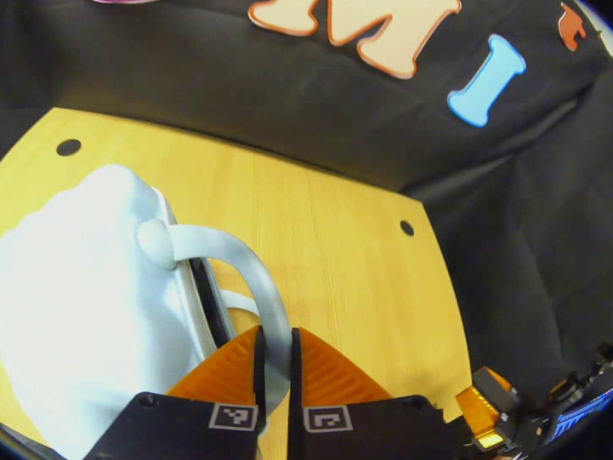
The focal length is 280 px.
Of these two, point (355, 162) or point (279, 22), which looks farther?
point (355, 162)

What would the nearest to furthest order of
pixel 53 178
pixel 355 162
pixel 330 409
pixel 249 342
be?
1. pixel 330 409
2. pixel 249 342
3. pixel 53 178
4. pixel 355 162

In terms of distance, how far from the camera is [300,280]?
0.474 metres

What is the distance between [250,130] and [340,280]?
408 millimetres

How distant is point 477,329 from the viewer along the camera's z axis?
2.501 feet

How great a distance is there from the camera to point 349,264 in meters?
0.555

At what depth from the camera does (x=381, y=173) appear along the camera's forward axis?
2.317 feet

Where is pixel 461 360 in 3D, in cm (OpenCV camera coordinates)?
(42.2, 39.6, 56.4)

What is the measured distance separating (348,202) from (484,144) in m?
0.457

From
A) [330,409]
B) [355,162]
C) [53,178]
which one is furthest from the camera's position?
[355,162]

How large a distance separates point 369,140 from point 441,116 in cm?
20.0

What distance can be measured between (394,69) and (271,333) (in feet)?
1.816

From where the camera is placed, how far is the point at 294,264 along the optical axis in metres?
0.488

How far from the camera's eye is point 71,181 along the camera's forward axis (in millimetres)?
334

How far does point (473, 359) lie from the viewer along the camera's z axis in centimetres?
69.7

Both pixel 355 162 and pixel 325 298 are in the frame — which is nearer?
pixel 325 298

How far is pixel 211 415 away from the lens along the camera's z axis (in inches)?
2.32

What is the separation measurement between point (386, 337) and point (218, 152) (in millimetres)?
566

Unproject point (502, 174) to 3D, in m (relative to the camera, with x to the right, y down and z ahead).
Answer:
(0.648, -0.197, 0.709)

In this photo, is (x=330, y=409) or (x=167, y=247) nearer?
(x=330, y=409)

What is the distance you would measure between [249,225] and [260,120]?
0.262 m

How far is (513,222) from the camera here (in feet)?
2.145

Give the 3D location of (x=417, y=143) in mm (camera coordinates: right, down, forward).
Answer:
(285, -246, 619)
